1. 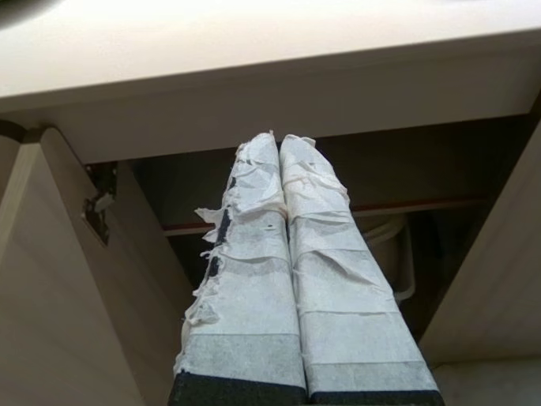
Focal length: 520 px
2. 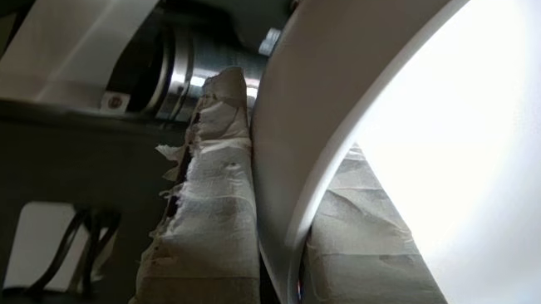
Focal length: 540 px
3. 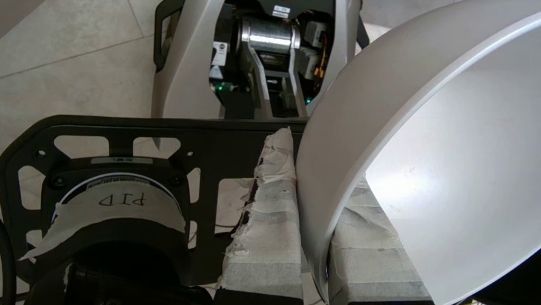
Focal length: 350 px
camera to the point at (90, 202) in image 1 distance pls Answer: 459 mm
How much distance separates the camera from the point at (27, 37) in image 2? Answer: 425 mm
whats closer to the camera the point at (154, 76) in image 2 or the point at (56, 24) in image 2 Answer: The point at (56, 24) in image 2
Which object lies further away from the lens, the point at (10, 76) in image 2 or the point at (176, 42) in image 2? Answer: The point at (176, 42) in image 2
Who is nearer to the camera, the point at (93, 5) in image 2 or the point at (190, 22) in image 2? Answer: The point at (93, 5) in image 2
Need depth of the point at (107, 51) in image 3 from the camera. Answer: 1013 mm
